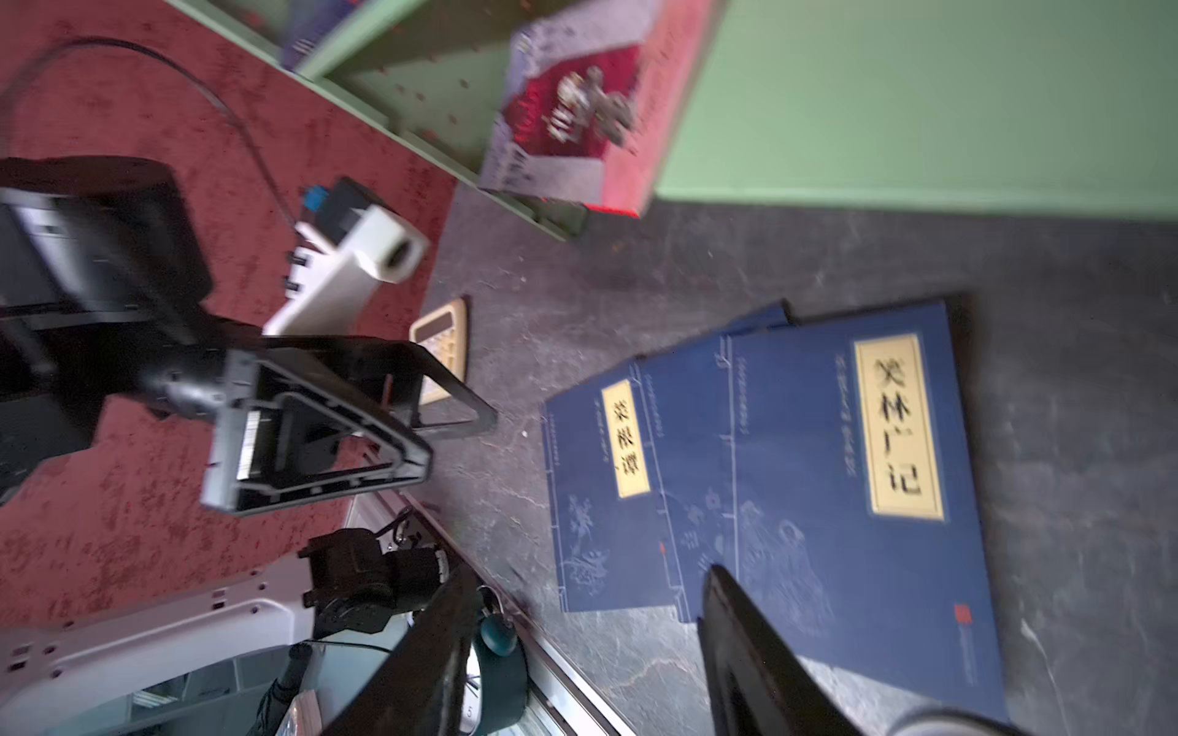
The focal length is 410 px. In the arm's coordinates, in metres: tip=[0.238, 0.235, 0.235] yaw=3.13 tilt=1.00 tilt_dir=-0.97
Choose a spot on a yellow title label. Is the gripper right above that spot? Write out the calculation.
Yellow title label: pixel (893, 397)
Going straight down, the gripper lands at: (822, 537)
Error right in the image ≈ 0.047 m
Error up in the image ≈ 0.072 m
Image right, in the arm's axes = (cos(yaw), sin(yaw)) = (cos(3.13), sin(3.13)) = (-1.000, 0.012)
Image up, in the arm's axes = (-sin(yaw), cos(yaw)) = (-0.012, -1.000)
Move = error right × image right + error up × image up = 0.047 × (-1.000, 0.012) + 0.072 × (-0.012, -1.000) = (-0.048, -0.071) m
Goal = tip + move = (0.238, 0.235) + (-0.048, -0.071) = (0.190, 0.164) m
Length of the move = √((-0.048)² + (-0.071)²) = 0.086 m
Lined up (within 0.02 m)? 0.086 ≥ 0.02, so no
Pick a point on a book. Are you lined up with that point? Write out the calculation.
Book: pixel (603, 62)
Going straight down, the gripper lands at: (822, 537)
Error right in the image ≈ -0.062 m
Error up in the image ≈ 0.282 m
Image right, in the arm's axes = (cos(yaw), sin(yaw)) = (cos(3.13), sin(3.13)) = (-1.000, 0.012)
Image up, in the arm's axes = (-sin(yaw), cos(yaw)) = (-0.012, -1.000)
Move = error right × image right + error up × image up = -0.062 × (-1.000, 0.012) + 0.282 × (-0.012, -1.000) = (0.059, -0.283) m
Goal = tip + move = (0.238, 0.235) + (0.059, -0.283) = (0.297, -0.048) m
Length of the move = √(0.059² + (-0.283)²) = 0.289 m
Lined up (within 0.02 m)? 0.289 ≥ 0.02, so no
